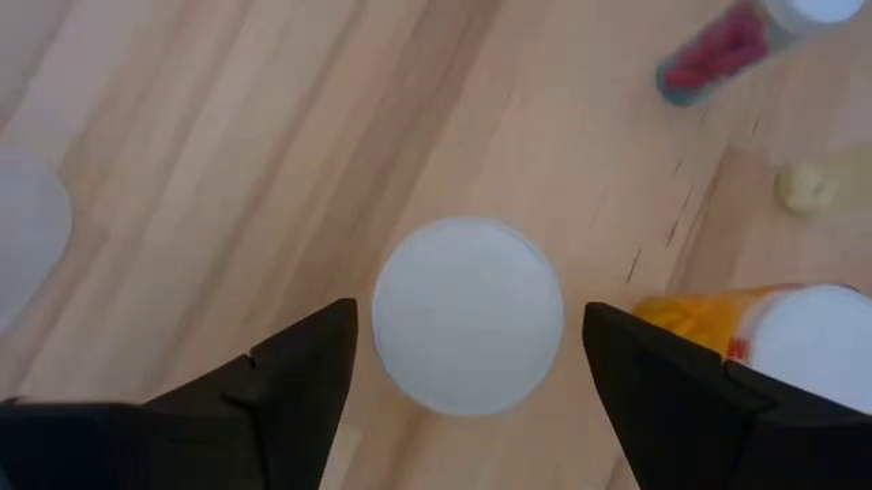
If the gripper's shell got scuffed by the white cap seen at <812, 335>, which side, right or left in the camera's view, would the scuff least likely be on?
left
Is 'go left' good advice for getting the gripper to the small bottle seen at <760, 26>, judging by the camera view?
no
